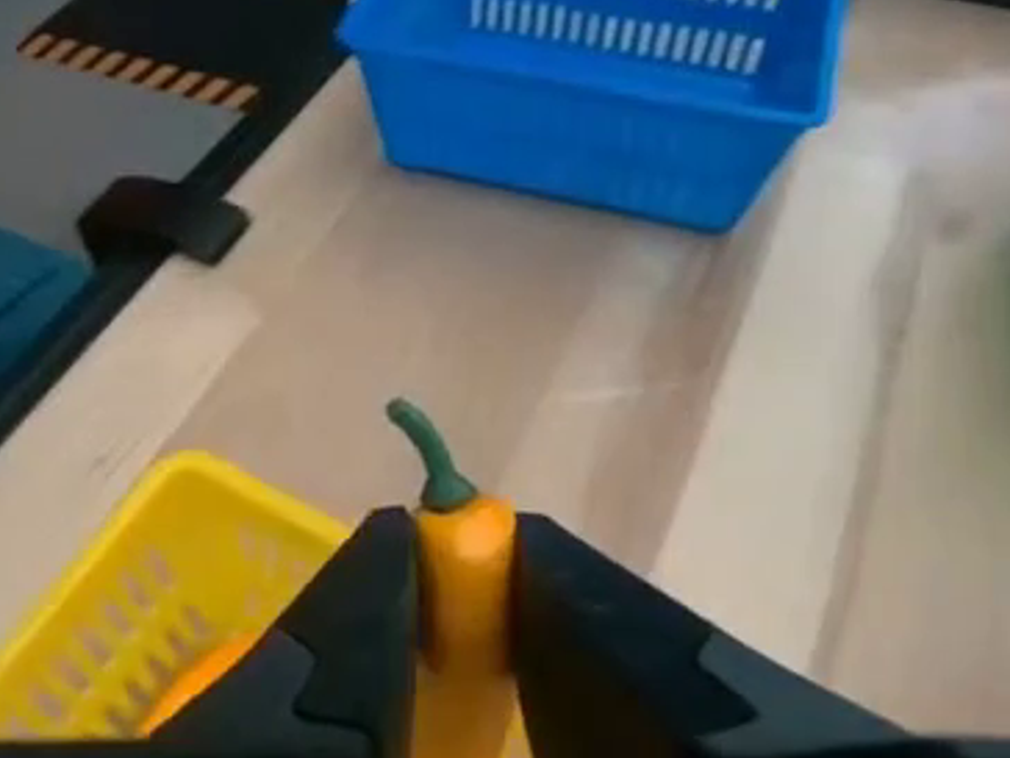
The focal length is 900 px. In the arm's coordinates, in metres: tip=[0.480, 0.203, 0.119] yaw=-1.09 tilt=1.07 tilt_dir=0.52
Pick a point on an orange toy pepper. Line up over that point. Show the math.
Orange toy pepper: at (461, 556)
Where the gripper would land: (461, 551)
Gap right in the picture ≈ 0.000 m
Gap up in the picture ≈ -0.007 m
Picture right, in the arm's axes = (cos(yaw), sin(yaw)) = (cos(-1.09), sin(-1.09)) = (0.462, -0.887)
Picture up, in the arm's axes = (-sin(yaw), cos(yaw)) = (0.887, 0.462)
Move = gap right · picture right + gap up · picture up = 0.000 · (0.462, -0.887) + (-0.007) · (0.887, 0.462) = (-0.006, -0.003) m
Goal = tip + move = (0.480, 0.203) + (-0.006, -0.003) = (0.474, 0.200) m
Distance to move = √((-0.006)² + (-0.003)²) = 0.007 m
Already lined up (within 0.02 m)? 0.007 < 0.02, so yes
